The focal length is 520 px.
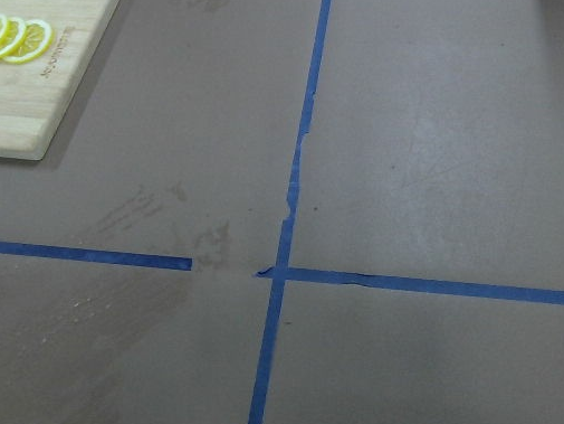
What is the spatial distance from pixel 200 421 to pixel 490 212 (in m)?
0.261

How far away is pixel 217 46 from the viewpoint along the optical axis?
519 millimetres

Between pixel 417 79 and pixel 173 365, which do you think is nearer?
pixel 173 365

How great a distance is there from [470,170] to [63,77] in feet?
1.274

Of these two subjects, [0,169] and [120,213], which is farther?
[0,169]

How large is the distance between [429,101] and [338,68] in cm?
9.2

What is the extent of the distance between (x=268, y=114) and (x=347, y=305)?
19.2 cm

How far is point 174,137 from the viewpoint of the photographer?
47.3 centimetres

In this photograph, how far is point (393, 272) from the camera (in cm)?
38.5

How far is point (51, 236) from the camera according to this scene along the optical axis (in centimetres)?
44.3

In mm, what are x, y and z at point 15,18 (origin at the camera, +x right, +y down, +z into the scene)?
(-278, -202, 540)

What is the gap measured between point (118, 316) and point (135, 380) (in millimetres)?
52

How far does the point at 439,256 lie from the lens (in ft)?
1.264

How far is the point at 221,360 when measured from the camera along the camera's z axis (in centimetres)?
37.4

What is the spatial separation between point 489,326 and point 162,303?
0.785ft

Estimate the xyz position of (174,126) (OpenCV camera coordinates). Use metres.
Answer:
(-0.099, -0.079, 0.478)

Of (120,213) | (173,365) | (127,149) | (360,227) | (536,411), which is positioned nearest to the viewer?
(536,411)

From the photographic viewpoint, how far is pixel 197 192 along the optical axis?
442 millimetres

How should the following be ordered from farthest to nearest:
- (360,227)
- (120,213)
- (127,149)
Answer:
(127,149)
(120,213)
(360,227)

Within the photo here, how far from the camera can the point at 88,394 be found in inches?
14.86

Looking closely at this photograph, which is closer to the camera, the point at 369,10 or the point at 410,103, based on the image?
the point at 410,103

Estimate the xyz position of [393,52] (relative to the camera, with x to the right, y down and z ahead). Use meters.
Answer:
(0.107, -0.153, 0.484)

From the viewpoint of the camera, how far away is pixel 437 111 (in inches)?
17.55
